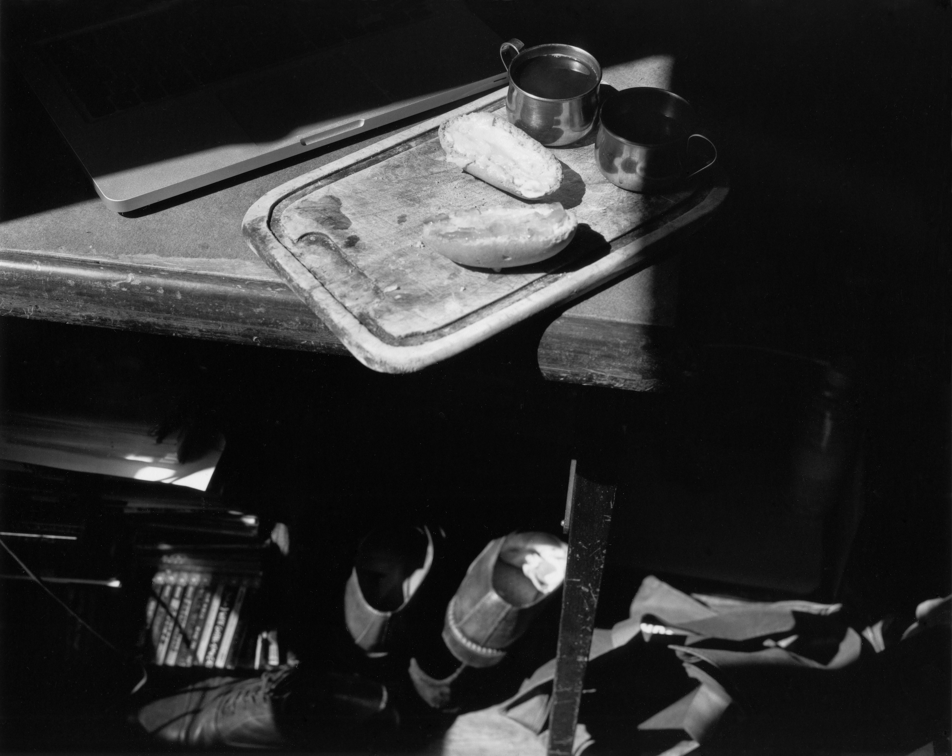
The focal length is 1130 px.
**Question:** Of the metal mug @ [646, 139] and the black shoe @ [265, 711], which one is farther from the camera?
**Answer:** Probably the black shoe.

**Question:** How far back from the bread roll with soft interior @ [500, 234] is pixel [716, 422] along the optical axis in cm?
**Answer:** Roughly 42 centimeters farther from the camera.

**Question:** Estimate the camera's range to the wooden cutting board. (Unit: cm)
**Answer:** Maybe 95 centimeters.

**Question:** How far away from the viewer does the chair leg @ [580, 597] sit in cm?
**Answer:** Estimated at 114 centimeters.

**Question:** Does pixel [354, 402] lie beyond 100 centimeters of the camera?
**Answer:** Yes

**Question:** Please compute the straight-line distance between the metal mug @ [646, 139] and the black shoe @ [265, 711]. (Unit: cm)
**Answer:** About 81 centimeters apart.

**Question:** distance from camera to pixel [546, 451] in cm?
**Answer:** Pixel [546, 451] sits about 154 centimeters away.

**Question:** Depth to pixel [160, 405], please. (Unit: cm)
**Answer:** Pixel [160, 405] sits about 121 centimeters away.

